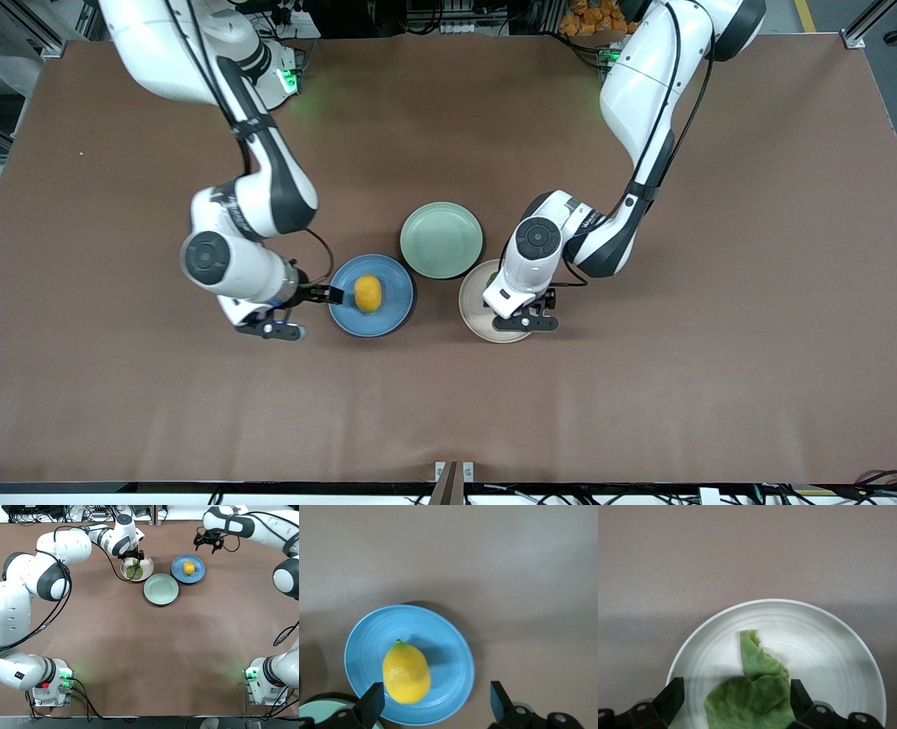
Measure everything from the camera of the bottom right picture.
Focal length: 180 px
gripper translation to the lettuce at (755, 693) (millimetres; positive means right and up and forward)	(+16, -8, +4)
